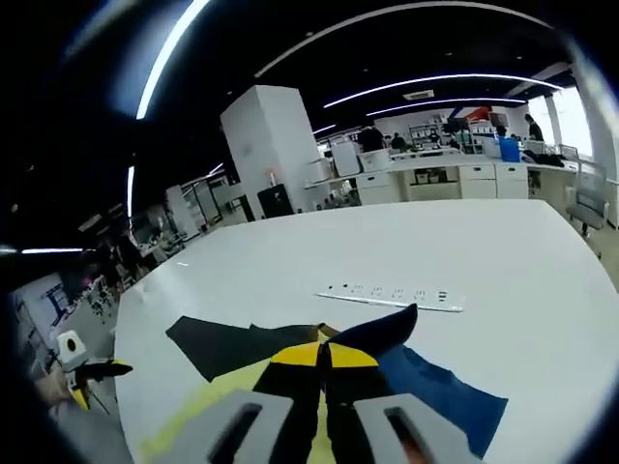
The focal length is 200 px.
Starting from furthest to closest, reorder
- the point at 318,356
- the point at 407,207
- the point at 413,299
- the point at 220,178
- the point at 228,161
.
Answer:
1. the point at 220,178
2. the point at 228,161
3. the point at 407,207
4. the point at 413,299
5. the point at 318,356

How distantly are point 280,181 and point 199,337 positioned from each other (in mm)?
2538

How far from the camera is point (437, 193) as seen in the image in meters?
3.524

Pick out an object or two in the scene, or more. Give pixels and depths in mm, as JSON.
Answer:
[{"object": "long white strip", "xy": [392, 295], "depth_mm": 354}]

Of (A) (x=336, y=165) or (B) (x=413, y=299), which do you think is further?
(A) (x=336, y=165)

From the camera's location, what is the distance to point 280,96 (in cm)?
240.3

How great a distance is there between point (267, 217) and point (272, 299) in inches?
99.59

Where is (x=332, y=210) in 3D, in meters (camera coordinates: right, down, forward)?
(0.063, -0.193, 1.037)

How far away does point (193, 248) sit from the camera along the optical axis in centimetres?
130.8

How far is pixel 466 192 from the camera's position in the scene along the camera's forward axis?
1.581m

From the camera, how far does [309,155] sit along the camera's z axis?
2917 mm

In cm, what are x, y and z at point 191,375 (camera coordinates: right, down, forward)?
(-24.5, 24.5, 27.6)

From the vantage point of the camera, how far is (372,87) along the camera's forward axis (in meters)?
3.406

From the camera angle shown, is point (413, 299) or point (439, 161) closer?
point (413, 299)

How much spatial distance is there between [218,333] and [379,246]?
0.458 m

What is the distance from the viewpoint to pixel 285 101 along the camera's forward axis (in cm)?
249.1

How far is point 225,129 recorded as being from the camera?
8.732ft

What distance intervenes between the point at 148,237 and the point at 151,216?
63.6 centimetres
